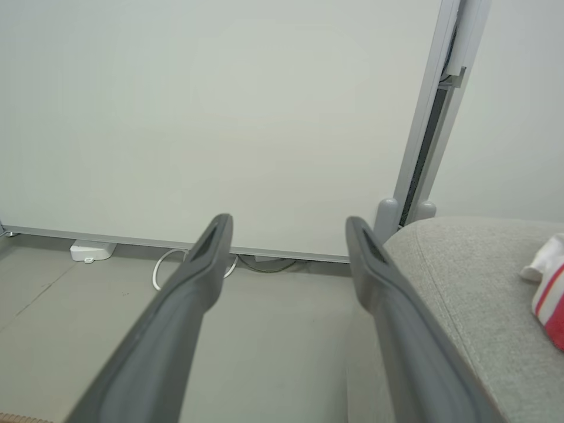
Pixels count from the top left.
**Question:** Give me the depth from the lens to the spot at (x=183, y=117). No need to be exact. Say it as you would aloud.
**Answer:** Five hundred fifty-six millimetres

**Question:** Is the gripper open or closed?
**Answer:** Open

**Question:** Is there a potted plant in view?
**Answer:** No, there isn't.

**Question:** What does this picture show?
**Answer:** Two grey gripper fingers point toward a large pale panel above a grey floor with cables, with a grey fabric surface holding a red and white item on the right.

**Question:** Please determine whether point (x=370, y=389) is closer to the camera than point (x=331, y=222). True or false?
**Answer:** True

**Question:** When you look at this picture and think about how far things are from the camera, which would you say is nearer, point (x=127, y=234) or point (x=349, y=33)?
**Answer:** Point (x=349, y=33)

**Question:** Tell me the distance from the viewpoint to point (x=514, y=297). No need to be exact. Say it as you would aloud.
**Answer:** Two hundred five millimetres

